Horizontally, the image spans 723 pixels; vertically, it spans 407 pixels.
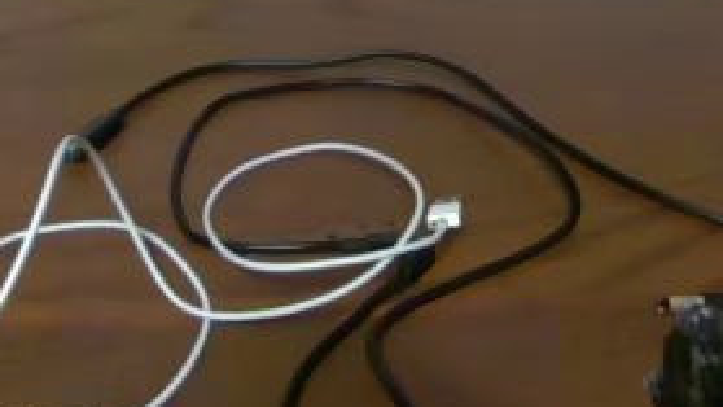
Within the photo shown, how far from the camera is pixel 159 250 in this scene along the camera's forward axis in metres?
0.35

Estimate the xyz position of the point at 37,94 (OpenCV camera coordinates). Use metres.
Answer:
(-0.179, -0.059, 0.442)

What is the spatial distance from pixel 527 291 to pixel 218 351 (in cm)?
12.4

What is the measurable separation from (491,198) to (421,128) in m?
0.06

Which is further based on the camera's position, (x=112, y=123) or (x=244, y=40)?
(x=244, y=40)

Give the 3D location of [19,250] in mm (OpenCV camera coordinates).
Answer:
(-147, 21, 349)

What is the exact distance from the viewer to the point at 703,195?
40.6cm

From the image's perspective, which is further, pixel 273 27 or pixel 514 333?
pixel 273 27

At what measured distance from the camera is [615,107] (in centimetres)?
45.9

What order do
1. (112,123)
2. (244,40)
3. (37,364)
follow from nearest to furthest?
(37,364) < (112,123) < (244,40)

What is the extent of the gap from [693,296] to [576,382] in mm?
70

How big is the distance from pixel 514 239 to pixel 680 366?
274 millimetres

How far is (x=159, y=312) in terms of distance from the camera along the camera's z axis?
1.077ft

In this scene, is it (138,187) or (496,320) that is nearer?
(496,320)

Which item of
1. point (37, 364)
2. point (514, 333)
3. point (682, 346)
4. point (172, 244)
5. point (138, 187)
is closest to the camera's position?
point (682, 346)

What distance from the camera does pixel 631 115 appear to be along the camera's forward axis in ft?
1.49

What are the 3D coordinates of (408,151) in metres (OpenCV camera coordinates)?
(0.021, -0.026, 0.419)

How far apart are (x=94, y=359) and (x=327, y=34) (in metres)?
0.27

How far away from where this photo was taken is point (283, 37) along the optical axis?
504 mm

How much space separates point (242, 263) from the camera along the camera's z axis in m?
0.35

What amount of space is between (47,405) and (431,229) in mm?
171

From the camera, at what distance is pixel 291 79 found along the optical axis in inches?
18.48

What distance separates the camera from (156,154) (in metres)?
0.41
